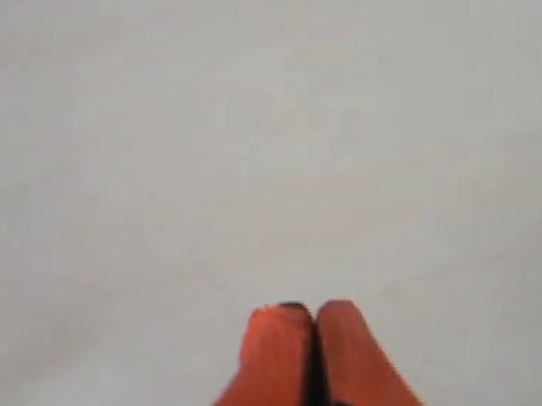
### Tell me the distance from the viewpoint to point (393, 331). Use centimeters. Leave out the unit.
28.7

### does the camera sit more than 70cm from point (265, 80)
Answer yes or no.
no

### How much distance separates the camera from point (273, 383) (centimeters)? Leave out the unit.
9.0

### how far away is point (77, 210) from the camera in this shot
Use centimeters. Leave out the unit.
32.5

